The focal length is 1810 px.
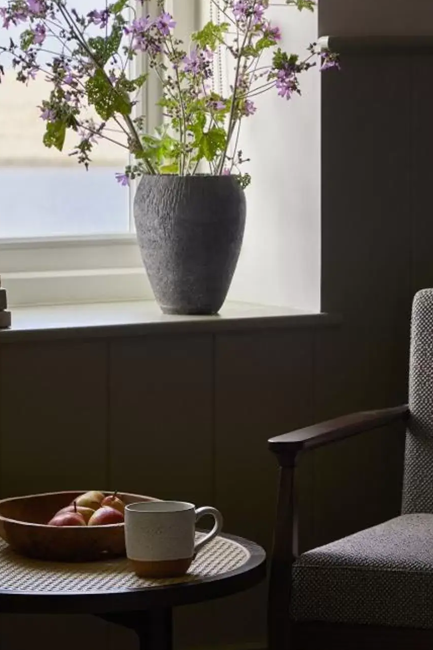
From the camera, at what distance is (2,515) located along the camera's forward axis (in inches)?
115

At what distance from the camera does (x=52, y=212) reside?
365 centimetres

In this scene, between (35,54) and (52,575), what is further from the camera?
(35,54)

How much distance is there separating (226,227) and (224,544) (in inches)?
27.9

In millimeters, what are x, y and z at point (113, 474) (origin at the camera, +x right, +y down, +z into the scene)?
(-186, 271, 3312)

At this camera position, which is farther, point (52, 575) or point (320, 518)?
point (320, 518)

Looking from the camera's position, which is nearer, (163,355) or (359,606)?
(359,606)

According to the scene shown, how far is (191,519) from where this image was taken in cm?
265

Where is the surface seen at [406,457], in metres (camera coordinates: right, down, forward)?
(0.34, 0.23, 3.24)

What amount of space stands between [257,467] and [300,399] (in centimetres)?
15

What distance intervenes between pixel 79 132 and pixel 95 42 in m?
0.18

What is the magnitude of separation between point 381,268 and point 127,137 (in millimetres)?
568

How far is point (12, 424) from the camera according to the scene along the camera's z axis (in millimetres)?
3225

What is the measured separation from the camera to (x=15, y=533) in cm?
279

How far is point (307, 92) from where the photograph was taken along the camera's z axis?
3.42m

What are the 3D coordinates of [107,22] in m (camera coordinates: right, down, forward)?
(-0.21, -0.58, 3.43)

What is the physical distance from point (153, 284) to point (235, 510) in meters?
0.45

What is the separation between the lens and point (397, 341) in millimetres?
3513

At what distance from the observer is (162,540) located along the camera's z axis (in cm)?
265

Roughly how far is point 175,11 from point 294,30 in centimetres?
32

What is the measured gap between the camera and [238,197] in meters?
3.39
